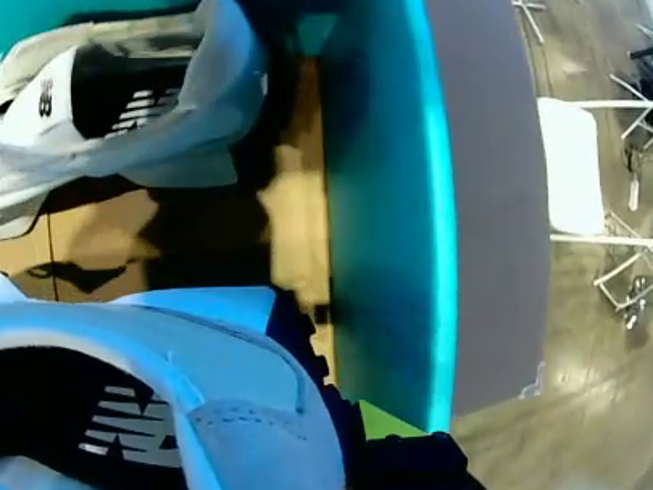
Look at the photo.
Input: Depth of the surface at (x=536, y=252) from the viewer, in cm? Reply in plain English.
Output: From the viewpoint of this photo, the surface at (x=536, y=252) is 30 centimeters away.
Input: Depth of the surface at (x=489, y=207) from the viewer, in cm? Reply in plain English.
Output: From the viewpoint of this photo, the surface at (x=489, y=207) is 28 centimeters away.
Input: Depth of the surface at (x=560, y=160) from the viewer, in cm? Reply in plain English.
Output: From the viewpoint of this photo, the surface at (x=560, y=160) is 73 centimeters away.
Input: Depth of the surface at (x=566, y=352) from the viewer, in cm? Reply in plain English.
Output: From the viewpoint of this photo, the surface at (x=566, y=352) is 138 centimeters away.
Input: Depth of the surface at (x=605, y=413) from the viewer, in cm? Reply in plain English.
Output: From the viewpoint of this photo, the surface at (x=605, y=413) is 158 centimeters away.
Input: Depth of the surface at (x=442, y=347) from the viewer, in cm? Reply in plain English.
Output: From the viewpoint of this photo, the surface at (x=442, y=347) is 11 centimeters away.
